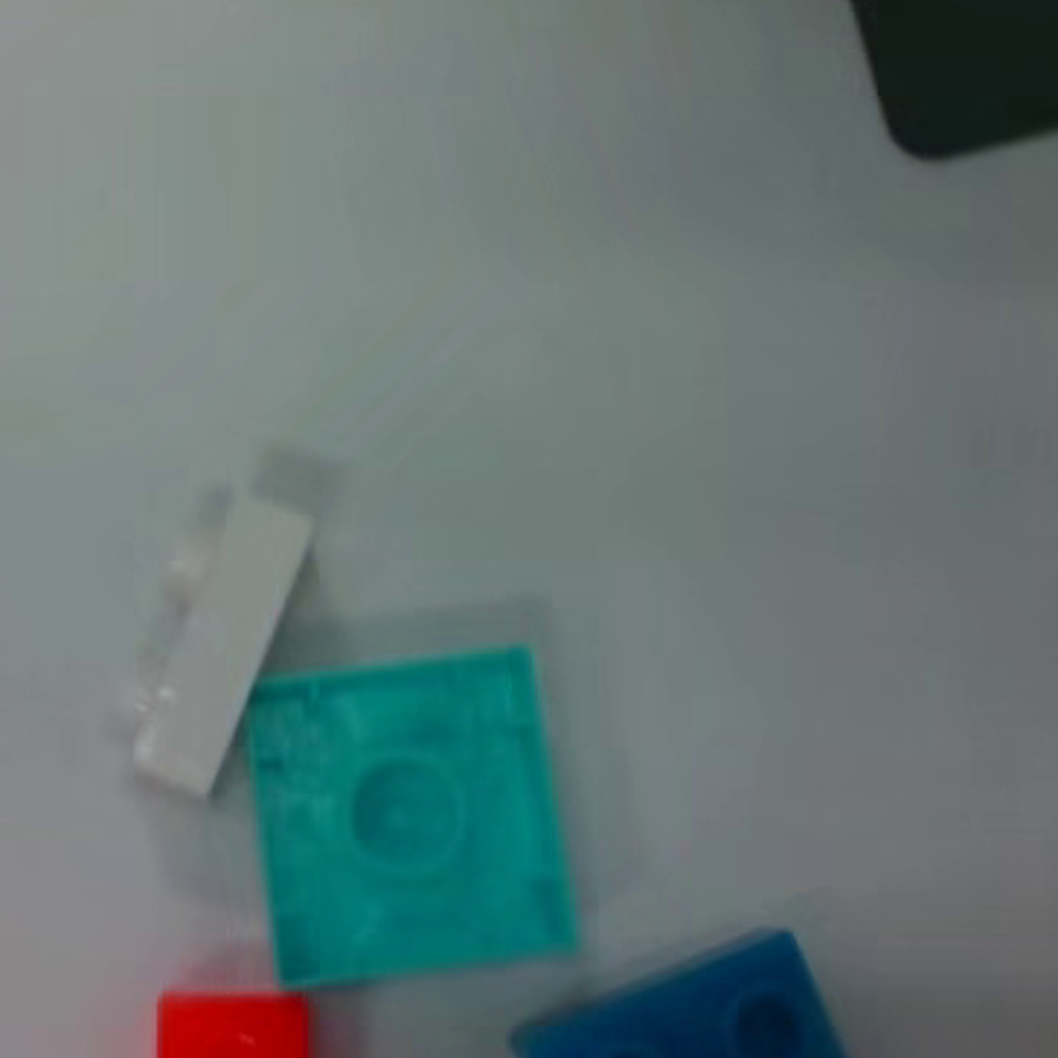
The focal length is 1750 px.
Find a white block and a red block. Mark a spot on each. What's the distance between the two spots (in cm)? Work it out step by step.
White block: at (199, 699), depth ≈ 18.4 cm
Red block: at (233, 1047), depth ≈ 18.0 cm
Difference in the image plane ≈ 3.5 cm
Depth difference = 18.4 - 18.0 = 0.4 cm
Total distance = sqrt(difference in the image plane^2 + depth difference^2) = sqrt(3.5^2 + 0.4^2) = 3.5 cm
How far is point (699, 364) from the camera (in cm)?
20.9
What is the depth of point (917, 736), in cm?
20.0
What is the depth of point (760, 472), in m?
0.206
